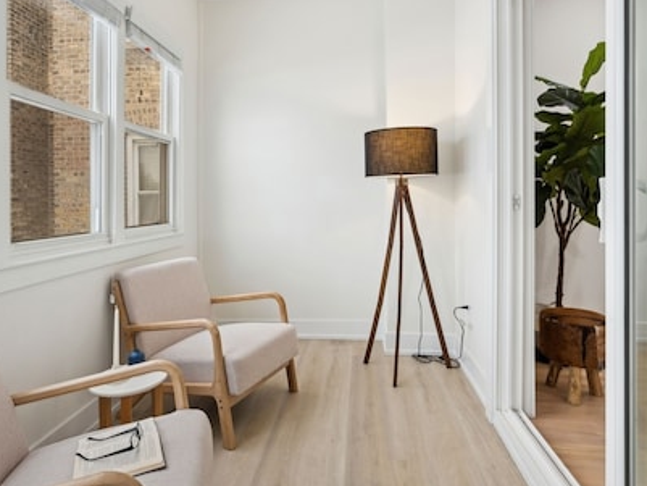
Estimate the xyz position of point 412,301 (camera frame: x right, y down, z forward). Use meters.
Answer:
(0.64, 0.42, 3.46)

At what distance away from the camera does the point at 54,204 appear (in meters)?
2.14

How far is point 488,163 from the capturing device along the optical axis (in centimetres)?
249

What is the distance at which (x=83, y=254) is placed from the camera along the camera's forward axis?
2.19 metres

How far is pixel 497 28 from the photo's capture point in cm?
229

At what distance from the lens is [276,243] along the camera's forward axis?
3.83 m

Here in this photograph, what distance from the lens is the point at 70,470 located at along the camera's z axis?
4.19ft

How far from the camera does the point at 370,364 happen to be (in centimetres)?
329

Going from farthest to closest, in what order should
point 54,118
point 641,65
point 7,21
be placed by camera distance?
1. point 54,118
2. point 7,21
3. point 641,65

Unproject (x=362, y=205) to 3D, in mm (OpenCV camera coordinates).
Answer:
(306, -314, 3753)

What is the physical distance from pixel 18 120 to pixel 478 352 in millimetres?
2714

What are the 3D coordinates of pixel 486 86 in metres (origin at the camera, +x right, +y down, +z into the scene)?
(0.87, -0.85, 2.47)

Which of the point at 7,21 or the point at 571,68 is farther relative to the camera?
the point at 571,68

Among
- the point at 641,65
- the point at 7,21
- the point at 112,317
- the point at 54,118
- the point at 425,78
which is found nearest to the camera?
the point at 641,65

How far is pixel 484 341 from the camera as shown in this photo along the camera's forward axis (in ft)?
8.90

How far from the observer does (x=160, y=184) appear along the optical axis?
3.29 metres

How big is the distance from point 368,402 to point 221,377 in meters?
0.93

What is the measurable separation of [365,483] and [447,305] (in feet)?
5.72

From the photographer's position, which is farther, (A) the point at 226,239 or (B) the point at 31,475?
(A) the point at 226,239

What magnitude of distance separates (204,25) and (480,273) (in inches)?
117

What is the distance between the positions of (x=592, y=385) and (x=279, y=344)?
1.74m

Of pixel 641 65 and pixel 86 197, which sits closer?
pixel 641 65

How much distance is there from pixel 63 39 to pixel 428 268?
106 inches
